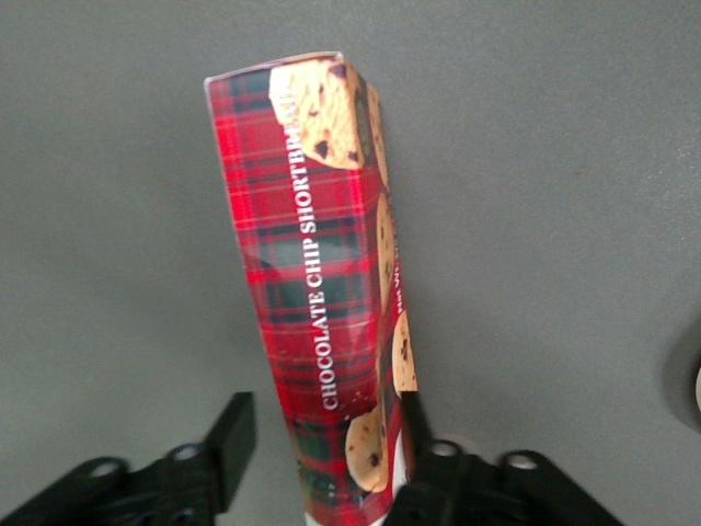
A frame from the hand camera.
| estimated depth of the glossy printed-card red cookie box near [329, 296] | 12.5 centimetres. |
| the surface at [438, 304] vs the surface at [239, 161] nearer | The surface at [239, 161]. |
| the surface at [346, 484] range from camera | 14.1 centimetres. |
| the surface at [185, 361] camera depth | 23.1 centimetres. |
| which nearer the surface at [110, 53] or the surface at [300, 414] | The surface at [300, 414]. |
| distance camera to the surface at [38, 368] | 24.1 centimetres. |
